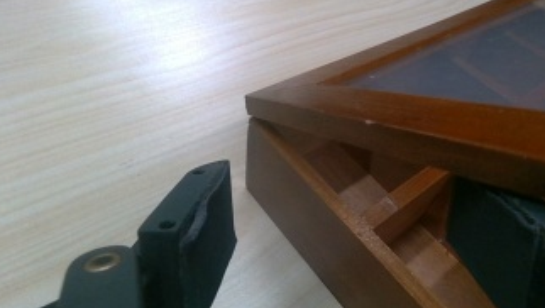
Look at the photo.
**Question:** What depth does the camera see point 501,175 at in centimeters?
**Answer:** 7.2

**Question:** Which is more close to camera, point 325,280 or point 351,271?
**Answer:** point 351,271

**Question:** Under 10 cm from the camera, point 114,0? (Y/N)
**Answer:** N.

**Question:** Say how much deeper point 132,55 sits than point 288,151. I need it in centimeters.
**Answer:** 11.3

**Question:** Could you estimate how far point 231,78 is from the camera in centimeters?
**Answer:** 25.7

**Question:** How much is the distance from point 114,0 to point 501,175 in centimeters?
**Answer:** 31.8

**Question:** how far point 231,78 from point 288,151
I need it in centimeters.
**Answer:** 12.3

